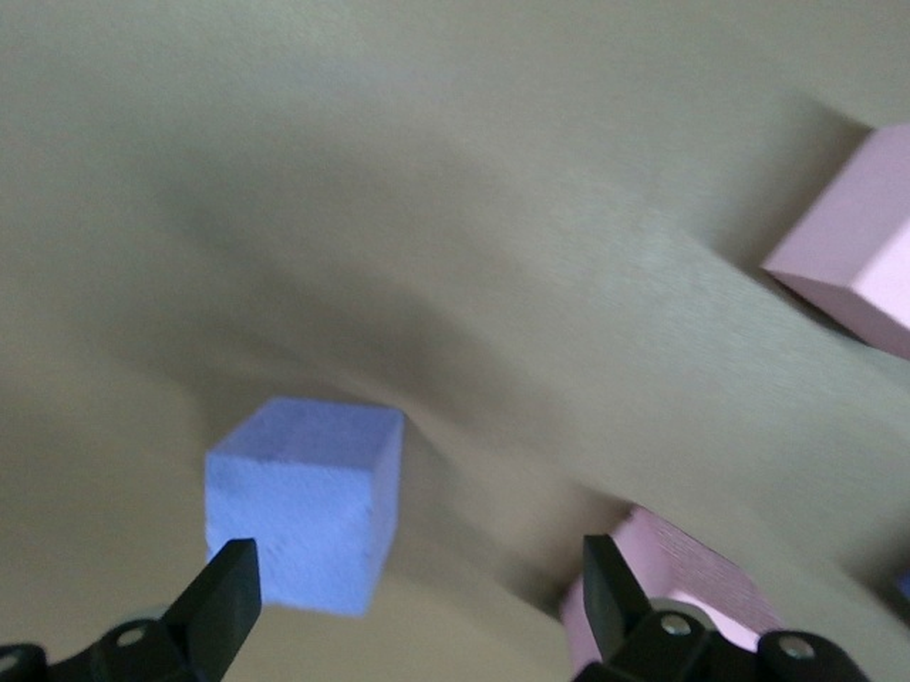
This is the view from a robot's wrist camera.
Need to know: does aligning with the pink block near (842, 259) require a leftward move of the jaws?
Nope

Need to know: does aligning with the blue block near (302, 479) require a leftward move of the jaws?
Yep

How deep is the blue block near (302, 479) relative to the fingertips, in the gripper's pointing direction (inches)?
Looks like 0.9 inches.

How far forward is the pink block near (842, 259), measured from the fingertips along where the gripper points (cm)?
1.9 centimetres ahead.

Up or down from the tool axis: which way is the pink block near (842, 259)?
Go up.

